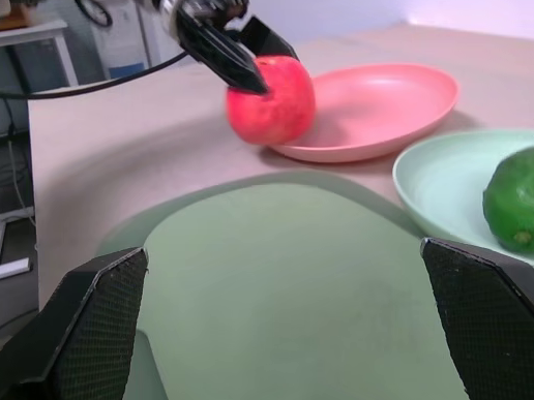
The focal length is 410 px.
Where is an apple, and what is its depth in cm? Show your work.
Location: (273, 118)
Edge pixels: (271, 56), (271, 145)
Apparent size = 145 - 56 = 89 px
Actual size ≈ 6.9 cm
Distance from the camera = focal length * actual size / apparent size = 410 * 6.9 / 89 = 31.8 cm
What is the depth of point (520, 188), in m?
0.22
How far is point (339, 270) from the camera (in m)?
0.24
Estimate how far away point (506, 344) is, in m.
0.07
